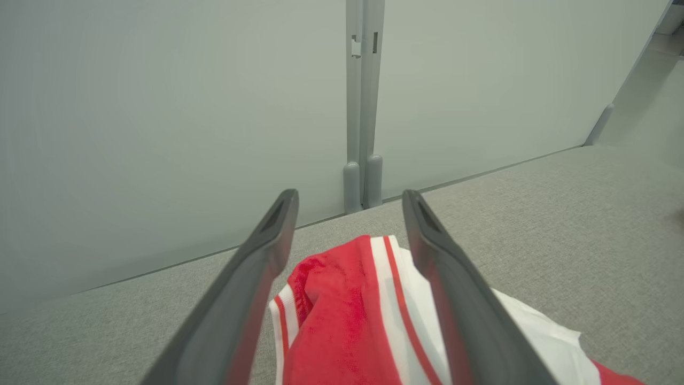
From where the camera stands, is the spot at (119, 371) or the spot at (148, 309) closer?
The spot at (119, 371).
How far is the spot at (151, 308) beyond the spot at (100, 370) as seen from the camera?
0.036 metres.
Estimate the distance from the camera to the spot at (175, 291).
0.213 metres.
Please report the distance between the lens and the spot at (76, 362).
0.168 metres.
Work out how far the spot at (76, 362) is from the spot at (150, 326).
0.051 metres.
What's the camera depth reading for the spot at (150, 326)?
0.189 metres.
